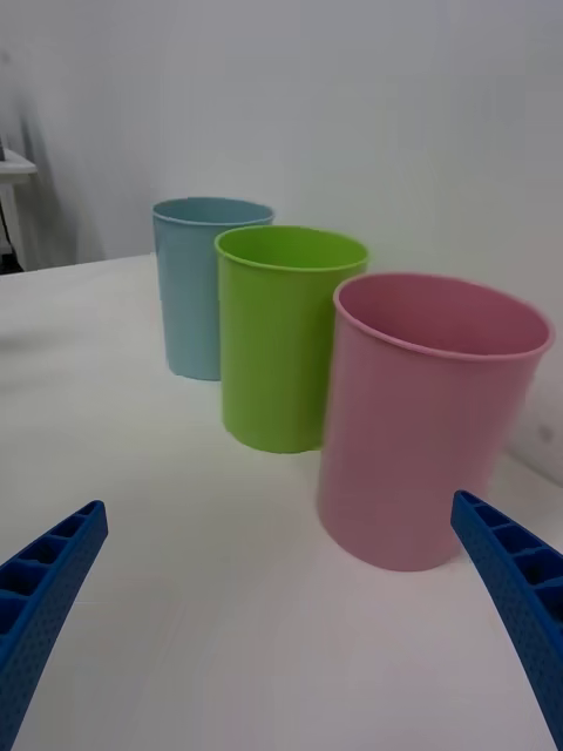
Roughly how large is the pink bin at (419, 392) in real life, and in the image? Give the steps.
True span ≈ 26.0 cm
Edge pixels: (423, 568), (447, 278)
Span in pixels = √((447 − 423)² + (568 − 278)²) = 291 px
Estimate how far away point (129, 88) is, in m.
1.10
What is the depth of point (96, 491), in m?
0.47
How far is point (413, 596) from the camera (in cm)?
38.5
